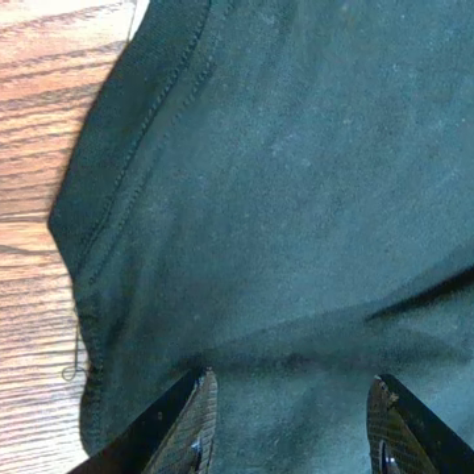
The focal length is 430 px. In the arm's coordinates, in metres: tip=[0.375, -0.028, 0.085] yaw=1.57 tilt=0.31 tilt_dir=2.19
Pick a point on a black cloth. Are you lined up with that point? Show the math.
Black cloth: pixel (389, 184)
Going straight down, the gripper lands at: (238, 260)
Gap right in the picture ≈ 0.068 m
Gap up in the picture ≈ 0.029 m
Picture right, in the arm's axes = (cos(yaw), sin(yaw)) = (cos(1.57), sin(1.57)) = (0.001, 1.000)
Picture up, in the arm's axes = (-sin(yaw), cos(yaw)) = (-1.000, 0.001)
Move = gap right × picture right + gap up × picture up = 0.068 × (0.001, 1.000) + 0.029 × (-1.000, 0.001) = (-0.029, 0.068) m
New position = tip + move = (0.375, -0.028) + (-0.029, 0.068) = (0.346, 0.040) m
Distance to move = √((-0.029)² + 0.068²) = 0.074 m
Lined up (within 0.02 m)? 0.074 ≥ 0.02, so no
